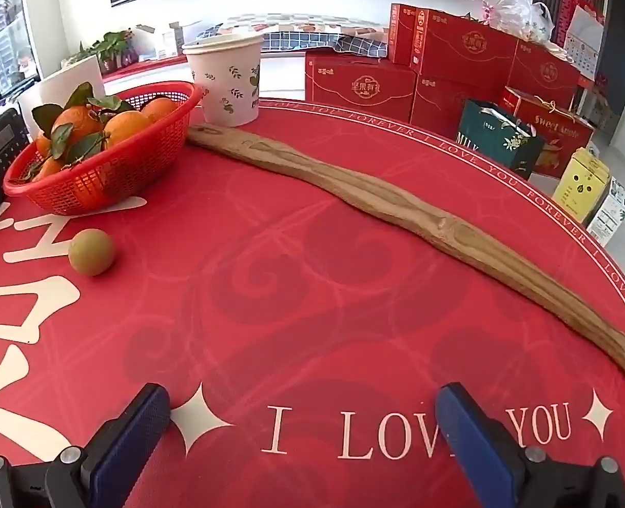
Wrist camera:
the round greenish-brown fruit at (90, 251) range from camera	13.2 cm
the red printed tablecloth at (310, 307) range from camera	13.4 cm
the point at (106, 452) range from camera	5.7 cm
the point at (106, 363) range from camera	11.0 cm
